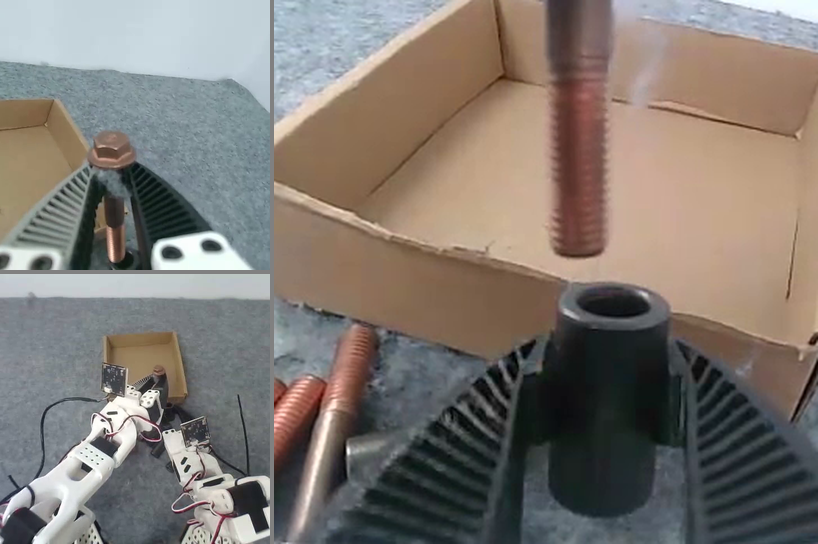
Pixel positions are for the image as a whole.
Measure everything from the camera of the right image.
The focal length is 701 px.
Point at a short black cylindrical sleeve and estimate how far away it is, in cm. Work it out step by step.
Location: (604, 420)
Opposite edges: (603, 517), (608, 284)
Span in the image = √((608 − 603)² + (517 − 284)²) = 233 px
Actual span ≈ 3.9 cm
Distance = focal length × actual span ÷ span in the image = 701 × 3.9 ÷ 233 = 11.7 cm
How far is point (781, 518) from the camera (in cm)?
8.1
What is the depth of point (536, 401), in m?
0.11
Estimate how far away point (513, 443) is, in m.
0.10
